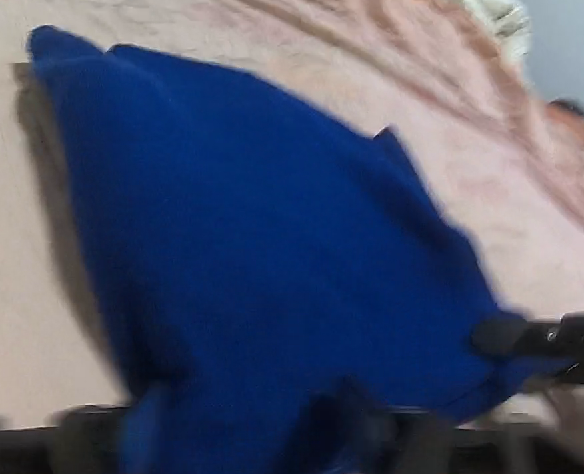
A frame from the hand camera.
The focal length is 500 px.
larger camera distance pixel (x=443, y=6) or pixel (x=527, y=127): pixel (x=443, y=6)
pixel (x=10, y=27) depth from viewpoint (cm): 31.3
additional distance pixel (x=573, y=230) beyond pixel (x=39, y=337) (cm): 34.9
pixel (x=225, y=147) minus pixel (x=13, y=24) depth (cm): -8.5
